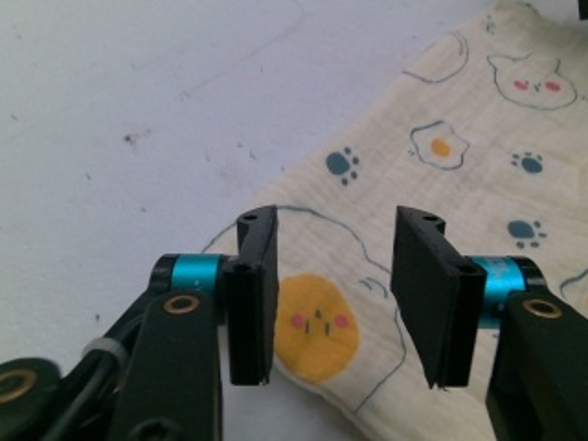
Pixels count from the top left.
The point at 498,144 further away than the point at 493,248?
Yes.
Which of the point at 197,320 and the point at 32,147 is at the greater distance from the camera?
The point at 32,147.
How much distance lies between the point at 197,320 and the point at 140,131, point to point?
15.3cm.
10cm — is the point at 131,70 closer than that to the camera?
No.
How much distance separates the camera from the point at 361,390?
13.2cm.
